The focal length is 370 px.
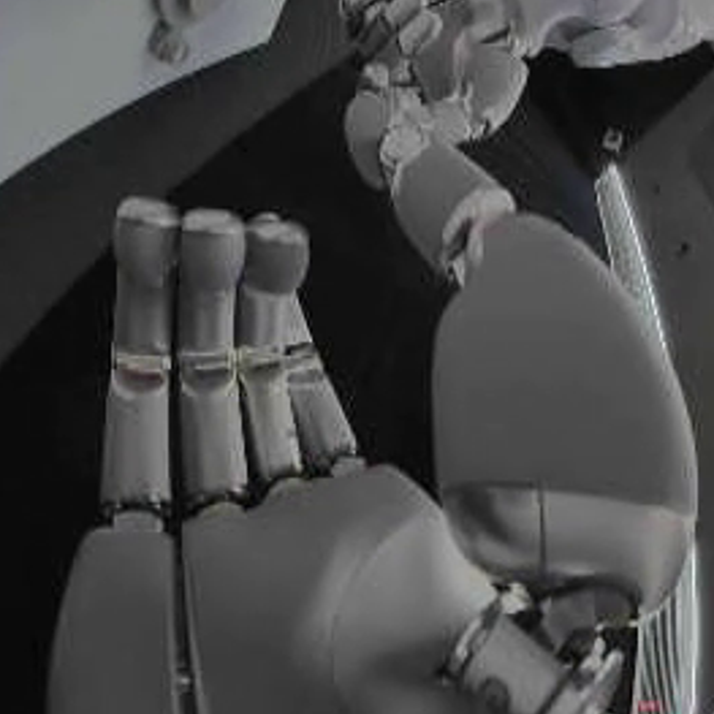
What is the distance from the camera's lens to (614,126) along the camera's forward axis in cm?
205.9

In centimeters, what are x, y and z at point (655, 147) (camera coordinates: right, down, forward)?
(215.2, -107.7, 188.2)

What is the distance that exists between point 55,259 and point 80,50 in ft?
0.47

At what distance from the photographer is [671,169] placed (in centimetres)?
172.5

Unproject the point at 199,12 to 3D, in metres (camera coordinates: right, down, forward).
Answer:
(-0.092, -0.151, 0.155)

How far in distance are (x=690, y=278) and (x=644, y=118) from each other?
118.3 centimetres

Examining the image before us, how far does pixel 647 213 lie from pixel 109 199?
2.73 meters

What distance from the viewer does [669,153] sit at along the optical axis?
1.76m

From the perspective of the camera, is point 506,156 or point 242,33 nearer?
point 242,33

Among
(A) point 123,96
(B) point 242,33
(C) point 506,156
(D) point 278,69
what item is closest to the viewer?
(A) point 123,96

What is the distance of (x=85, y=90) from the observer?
0.14 meters

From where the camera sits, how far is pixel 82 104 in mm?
148

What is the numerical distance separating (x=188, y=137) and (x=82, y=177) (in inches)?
5.15

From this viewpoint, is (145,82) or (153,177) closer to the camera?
(145,82)

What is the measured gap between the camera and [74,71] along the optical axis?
127 mm

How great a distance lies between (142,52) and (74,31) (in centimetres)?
6.0

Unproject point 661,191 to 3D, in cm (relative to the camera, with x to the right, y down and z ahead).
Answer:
(201.6, -76.6, 178.9)

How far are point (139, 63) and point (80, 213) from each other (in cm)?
10.2

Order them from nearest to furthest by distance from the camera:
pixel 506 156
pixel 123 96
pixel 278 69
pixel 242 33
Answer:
pixel 123 96 < pixel 242 33 < pixel 278 69 < pixel 506 156

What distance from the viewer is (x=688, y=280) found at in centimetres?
150.3

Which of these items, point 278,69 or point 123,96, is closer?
point 123,96

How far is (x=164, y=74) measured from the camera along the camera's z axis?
0.20 metres

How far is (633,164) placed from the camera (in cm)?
206.0
